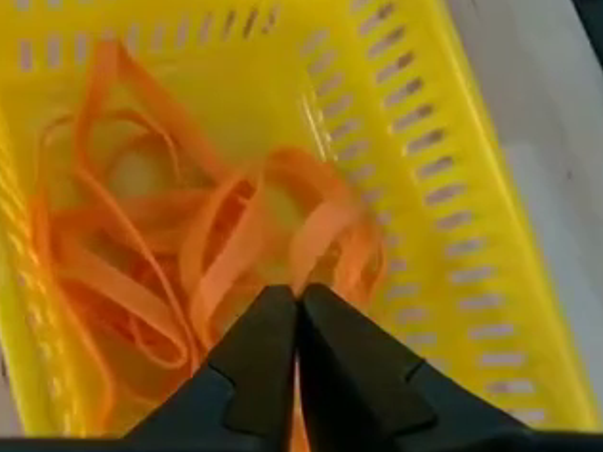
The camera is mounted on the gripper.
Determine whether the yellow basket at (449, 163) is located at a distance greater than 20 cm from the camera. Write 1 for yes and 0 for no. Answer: 0
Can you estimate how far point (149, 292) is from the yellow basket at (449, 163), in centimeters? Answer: 7.9 cm
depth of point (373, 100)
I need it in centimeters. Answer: 17.3 cm
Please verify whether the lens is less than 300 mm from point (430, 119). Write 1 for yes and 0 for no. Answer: 1
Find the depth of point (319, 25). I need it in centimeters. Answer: 17.9 cm
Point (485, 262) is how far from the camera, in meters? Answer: 0.155 m
